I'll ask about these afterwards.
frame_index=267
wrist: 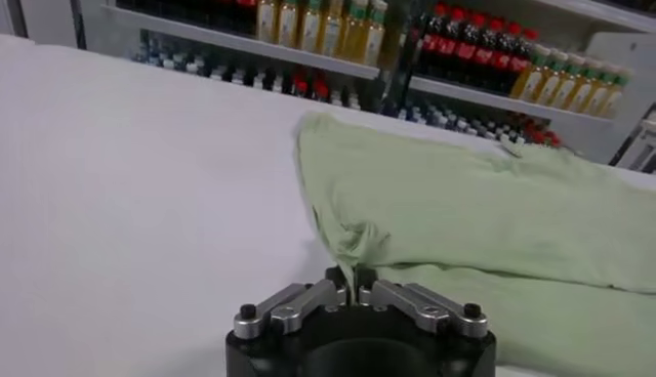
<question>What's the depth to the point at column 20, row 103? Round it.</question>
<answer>About 0.31 m.</answer>
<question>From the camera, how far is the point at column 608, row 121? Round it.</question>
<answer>It's roughly 1.30 m from the lens.</answer>
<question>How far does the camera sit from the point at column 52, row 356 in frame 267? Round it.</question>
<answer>Approximately 0.16 m.</answer>
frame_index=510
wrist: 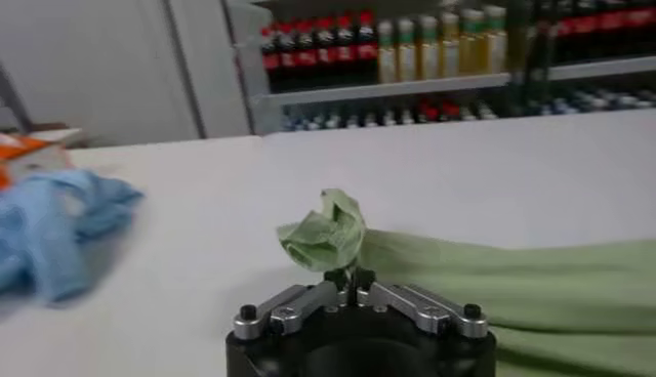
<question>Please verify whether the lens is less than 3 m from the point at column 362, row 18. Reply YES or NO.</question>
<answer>YES</answer>
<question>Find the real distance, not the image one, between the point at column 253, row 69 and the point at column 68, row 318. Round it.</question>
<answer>About 1.05 m, straight-line.</answer>
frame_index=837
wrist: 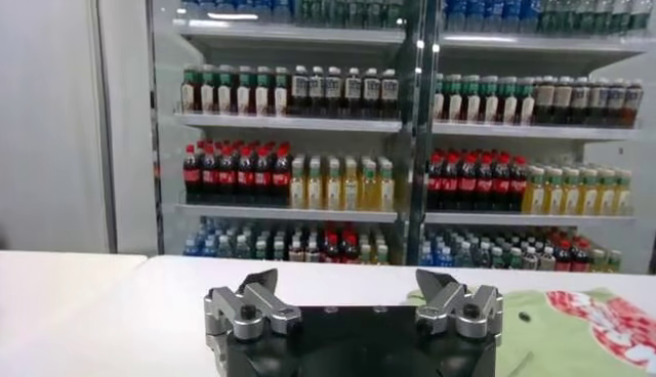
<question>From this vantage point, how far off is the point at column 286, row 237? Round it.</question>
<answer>I'd say 1.49 m.</answer>
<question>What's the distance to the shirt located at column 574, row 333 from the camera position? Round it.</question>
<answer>Maybe 0.46 m.</answer>
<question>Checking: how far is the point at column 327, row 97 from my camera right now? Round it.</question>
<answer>I'd say 1.32 m.</answer>
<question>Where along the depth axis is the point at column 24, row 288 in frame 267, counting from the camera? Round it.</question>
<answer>Estimated at 0.18 m.</answer>
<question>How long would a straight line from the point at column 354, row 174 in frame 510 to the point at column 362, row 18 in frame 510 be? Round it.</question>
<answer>Close to 0.91 m.</answer>
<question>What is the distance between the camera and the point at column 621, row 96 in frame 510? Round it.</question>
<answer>1.14 m from the camera.</answer>
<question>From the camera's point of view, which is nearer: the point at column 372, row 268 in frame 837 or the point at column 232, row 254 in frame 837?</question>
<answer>The point at column 372, row 268 in frame 837 sits closer.</answer>
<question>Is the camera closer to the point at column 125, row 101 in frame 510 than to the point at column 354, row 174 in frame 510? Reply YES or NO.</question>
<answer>NO</answer>
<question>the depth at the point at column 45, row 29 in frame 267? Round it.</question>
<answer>That's 1.57 m.</answer>
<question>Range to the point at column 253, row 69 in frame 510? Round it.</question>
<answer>1.19 m, roughly.</answer>
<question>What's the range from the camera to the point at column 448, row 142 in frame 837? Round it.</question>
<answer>I'd estimate 1.59 m.</answer>
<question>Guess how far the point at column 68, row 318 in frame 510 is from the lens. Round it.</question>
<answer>The camera is 0.29 m from the point at column 68, row 318 in frame 510.</answer>
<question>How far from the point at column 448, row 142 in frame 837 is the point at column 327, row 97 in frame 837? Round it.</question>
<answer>Just about 0.65 m.</answer>
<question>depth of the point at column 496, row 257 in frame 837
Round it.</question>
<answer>The camera is 1.38 m from the point at column 496, row 257 in frame 837.</answer>
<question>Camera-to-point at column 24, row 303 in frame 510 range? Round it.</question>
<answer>0.31 m from the camera.</answer>
